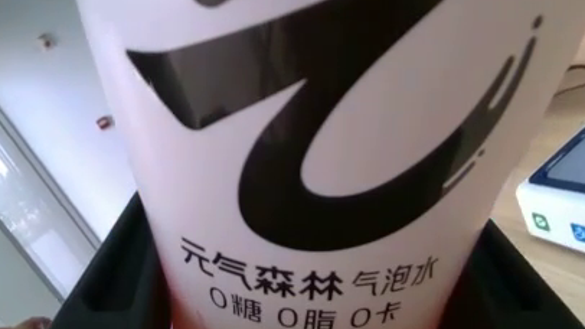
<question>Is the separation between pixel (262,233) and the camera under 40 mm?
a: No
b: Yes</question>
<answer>a</answer>
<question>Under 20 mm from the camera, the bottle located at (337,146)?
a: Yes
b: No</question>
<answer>b</answer>
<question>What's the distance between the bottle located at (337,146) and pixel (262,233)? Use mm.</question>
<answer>17 mm</answer>
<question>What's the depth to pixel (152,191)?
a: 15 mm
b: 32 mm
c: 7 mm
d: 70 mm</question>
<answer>d</answer>
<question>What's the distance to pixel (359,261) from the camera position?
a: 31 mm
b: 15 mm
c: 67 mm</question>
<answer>c</answer>
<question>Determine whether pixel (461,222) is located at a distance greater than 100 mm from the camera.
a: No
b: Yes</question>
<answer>a</answer>
